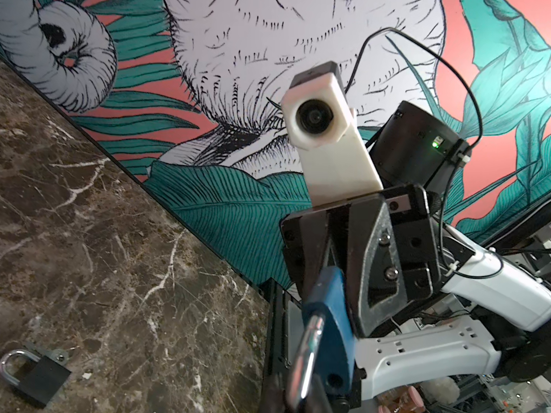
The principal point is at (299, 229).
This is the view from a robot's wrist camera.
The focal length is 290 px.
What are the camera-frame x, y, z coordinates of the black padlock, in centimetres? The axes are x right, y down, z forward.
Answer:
(-21.4, 12.7, 25.5)
